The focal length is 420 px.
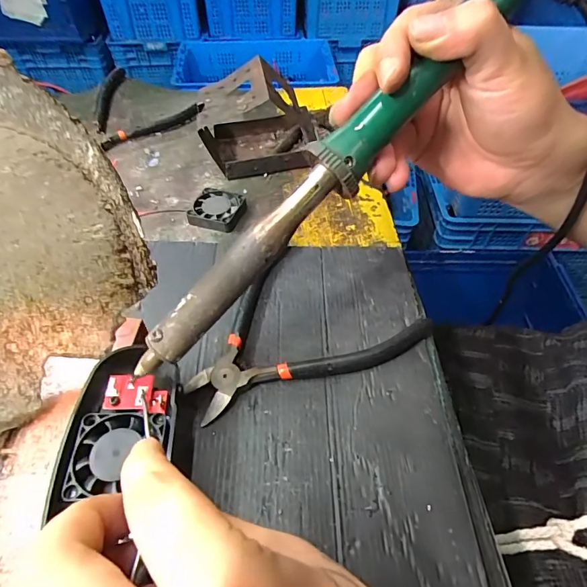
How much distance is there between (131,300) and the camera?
0.767ft

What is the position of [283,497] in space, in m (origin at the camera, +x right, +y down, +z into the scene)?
(-0.005, 0.105, 0.216)

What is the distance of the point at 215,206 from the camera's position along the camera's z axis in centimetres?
35.7

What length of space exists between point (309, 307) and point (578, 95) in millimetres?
795

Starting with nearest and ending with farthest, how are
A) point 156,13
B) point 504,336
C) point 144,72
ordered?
point 504,336, point 156,13, point 144,72

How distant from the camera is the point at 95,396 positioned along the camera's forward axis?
0.22 metres

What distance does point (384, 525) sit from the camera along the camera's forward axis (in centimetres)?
20.8

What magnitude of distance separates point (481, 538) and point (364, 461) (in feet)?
0.21

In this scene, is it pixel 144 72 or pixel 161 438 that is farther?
pixel 144 72

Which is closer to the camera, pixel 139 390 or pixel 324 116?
pixel 139 390

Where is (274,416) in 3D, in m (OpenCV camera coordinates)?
(-0.011, 0.072, 0.246)

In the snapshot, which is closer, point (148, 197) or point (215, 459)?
point (215, 459)

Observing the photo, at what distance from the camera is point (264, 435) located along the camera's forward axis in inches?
9.36

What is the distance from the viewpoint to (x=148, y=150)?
42.4 centimetres

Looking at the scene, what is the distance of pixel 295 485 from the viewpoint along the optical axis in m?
0.22

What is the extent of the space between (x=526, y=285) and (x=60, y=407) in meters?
1.11

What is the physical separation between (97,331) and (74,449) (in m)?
0.06

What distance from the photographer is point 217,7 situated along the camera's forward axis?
1.59 meters

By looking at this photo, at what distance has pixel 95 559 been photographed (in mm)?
116

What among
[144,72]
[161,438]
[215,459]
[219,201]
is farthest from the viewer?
[144,72]

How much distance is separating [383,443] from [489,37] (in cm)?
20.3

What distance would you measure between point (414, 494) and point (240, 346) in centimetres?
12.9

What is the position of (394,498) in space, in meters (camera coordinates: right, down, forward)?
(0.052, 0.105, 0.215)
